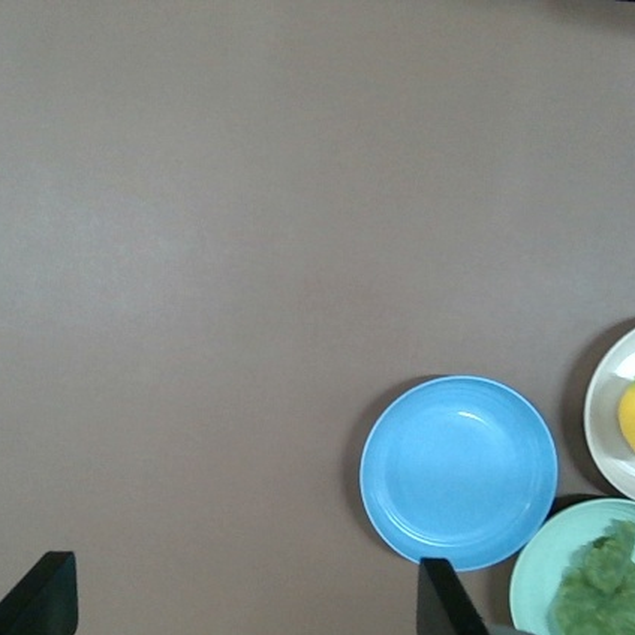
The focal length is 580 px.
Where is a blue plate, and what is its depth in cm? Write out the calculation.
Location: (457, 465)
Opposite edges: (364, 453), (554, 489)
Size in the image = √((554 - 364)² + (489 - 453)²) = 193 px
True size ≈ 19.4 cm
Distance = focal length × true size / size in the image = 580 × 19.4 / 193 = 58.3 cm
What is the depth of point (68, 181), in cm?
56.8
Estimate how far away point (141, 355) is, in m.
0.58
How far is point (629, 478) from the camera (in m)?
0.59
